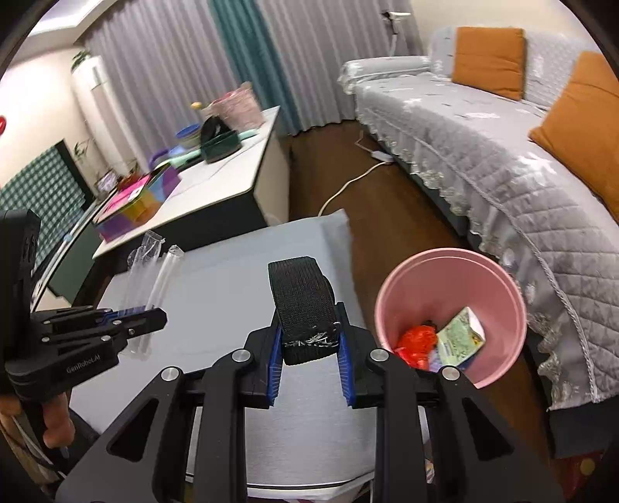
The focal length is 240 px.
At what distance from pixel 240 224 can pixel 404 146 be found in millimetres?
756

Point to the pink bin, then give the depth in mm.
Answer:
(503, 283), 299 mm

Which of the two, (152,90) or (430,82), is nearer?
(430,82)

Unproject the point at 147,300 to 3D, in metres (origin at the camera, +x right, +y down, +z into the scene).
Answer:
(-0.132, 0.038, 0.158)

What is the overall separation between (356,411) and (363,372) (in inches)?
7.79

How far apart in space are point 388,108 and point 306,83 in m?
1.265

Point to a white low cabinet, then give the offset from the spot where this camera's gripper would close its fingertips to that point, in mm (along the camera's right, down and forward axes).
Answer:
(217, 190), offset (-205, -177, 353)

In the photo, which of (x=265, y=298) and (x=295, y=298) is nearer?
(x=295, y=298)

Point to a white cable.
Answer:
[348, 182]

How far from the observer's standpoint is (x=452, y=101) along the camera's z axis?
1.934 feet

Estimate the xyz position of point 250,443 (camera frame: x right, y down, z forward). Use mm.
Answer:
(-71, 225, 210)

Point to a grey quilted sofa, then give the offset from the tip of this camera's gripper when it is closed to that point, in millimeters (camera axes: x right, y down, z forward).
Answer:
[503, 163], offset (393, -222, 208)

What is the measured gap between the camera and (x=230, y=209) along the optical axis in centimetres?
45.7

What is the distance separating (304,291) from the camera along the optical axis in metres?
0.103

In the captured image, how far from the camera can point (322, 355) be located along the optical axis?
0.099 meters

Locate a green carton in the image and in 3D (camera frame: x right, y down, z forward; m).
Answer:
(460, 341), at (0.315, 0.181, 0.400)

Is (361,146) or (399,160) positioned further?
(361,146)

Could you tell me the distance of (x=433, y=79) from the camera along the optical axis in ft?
3.475

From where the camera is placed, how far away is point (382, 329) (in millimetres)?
308

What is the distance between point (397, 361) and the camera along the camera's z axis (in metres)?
0.075

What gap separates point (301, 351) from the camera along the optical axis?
9.7 centimetres

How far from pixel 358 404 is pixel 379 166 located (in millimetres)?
1294
